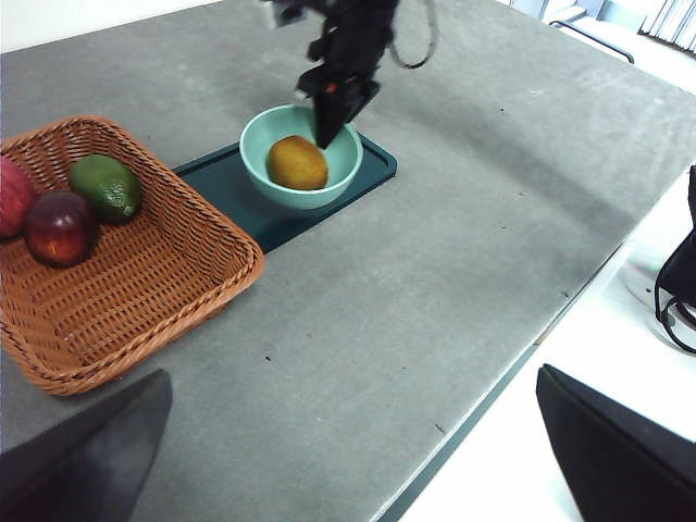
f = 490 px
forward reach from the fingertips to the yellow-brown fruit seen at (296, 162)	43.1 cm
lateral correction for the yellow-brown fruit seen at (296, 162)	left
